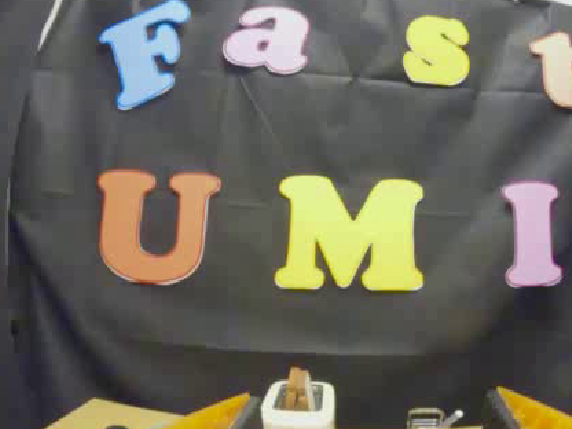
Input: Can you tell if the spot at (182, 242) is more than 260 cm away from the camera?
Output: no
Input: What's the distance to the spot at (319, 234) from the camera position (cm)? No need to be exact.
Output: 103
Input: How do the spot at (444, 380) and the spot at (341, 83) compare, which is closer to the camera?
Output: spot at (444, 380)
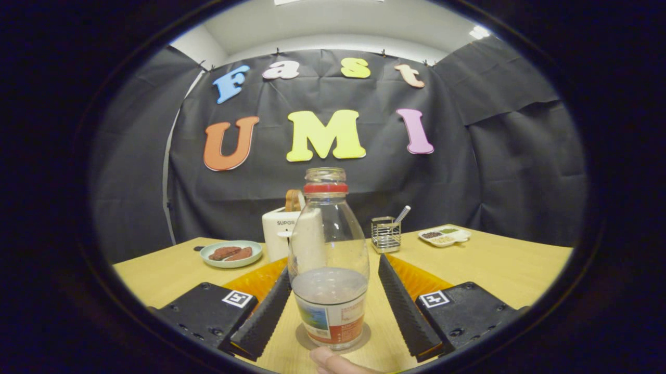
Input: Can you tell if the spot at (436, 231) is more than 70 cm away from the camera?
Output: no
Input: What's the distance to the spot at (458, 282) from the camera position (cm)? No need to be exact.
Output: 20
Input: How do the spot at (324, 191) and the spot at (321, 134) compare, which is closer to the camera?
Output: spot at (324, 191)
